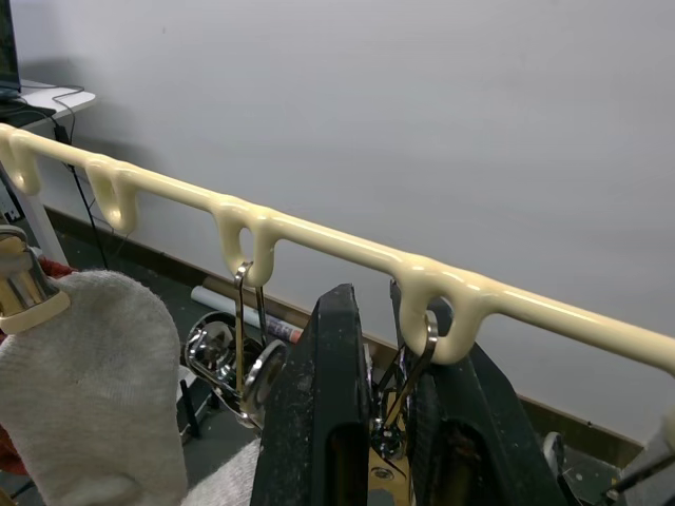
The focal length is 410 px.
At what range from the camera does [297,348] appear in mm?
76

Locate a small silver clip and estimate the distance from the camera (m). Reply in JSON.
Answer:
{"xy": [396, 405], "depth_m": 0.086}

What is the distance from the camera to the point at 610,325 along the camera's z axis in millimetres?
62

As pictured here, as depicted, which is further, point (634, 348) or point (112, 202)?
point (112, 202)

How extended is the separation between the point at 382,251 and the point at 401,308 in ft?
0.035

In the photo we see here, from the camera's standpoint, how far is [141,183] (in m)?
0.092

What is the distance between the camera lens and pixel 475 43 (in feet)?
2.173

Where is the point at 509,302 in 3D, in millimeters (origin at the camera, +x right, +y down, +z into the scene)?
(27, 8, 65)

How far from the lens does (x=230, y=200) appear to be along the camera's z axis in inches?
3.35

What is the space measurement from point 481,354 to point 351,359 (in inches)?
0.95

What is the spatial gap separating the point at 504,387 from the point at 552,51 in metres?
0.717

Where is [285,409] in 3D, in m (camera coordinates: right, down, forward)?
(-0.008, 0.025, 0.064)

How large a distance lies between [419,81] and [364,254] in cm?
72.9

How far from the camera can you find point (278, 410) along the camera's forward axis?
6.4 centimetres

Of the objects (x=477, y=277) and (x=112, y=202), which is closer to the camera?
(x=477, y=277)

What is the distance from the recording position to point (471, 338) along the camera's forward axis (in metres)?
0.069

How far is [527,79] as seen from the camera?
0.658m

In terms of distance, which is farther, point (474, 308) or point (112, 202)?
point (112, 202)
